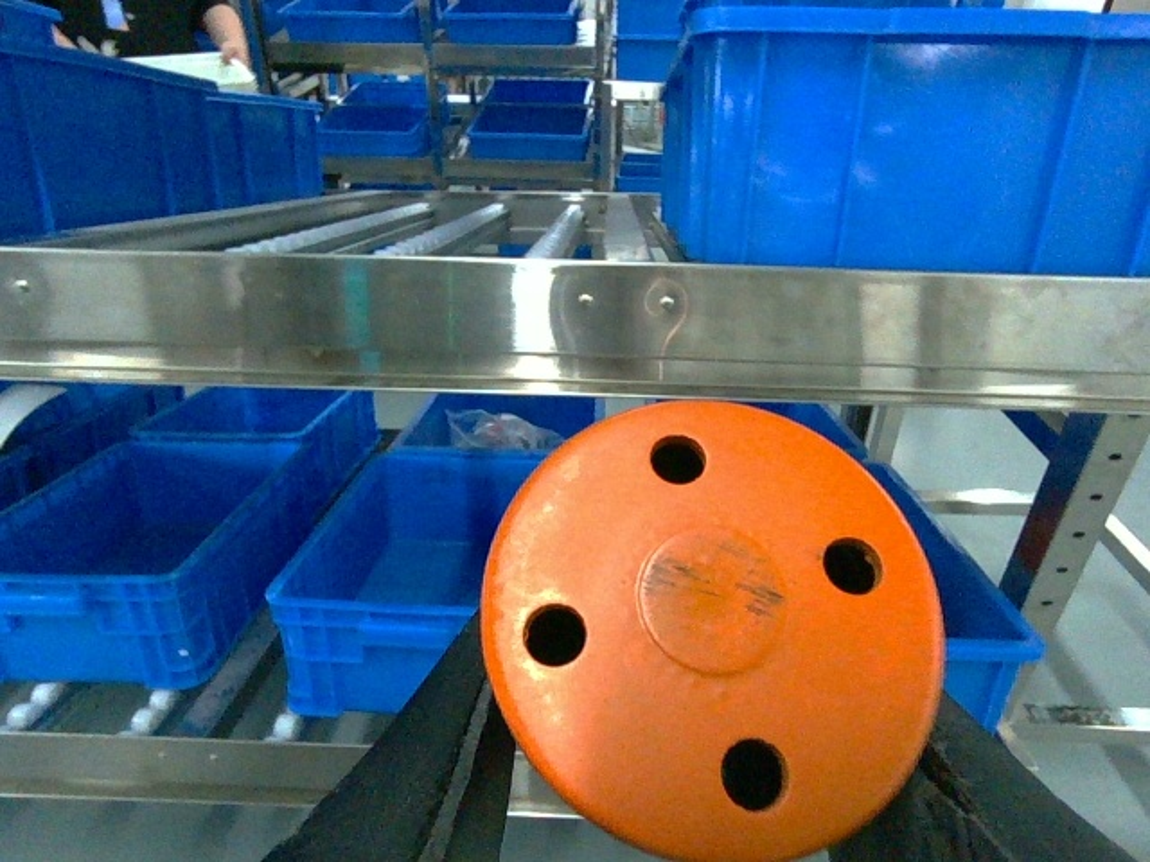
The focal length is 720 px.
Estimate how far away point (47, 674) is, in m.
0.879
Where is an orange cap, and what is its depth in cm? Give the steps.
Location: (714, 620)
Endpoints: (484, 632), (940, 632)
Apparent size = 940 - 484 = 456 px
Real size ~ 4.2 cm
Distance = focal length * real size / apparent size = 720 * 4.2 / 456 = 6.6 cm
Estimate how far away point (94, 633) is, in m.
0.845
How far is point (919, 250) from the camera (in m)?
0.491
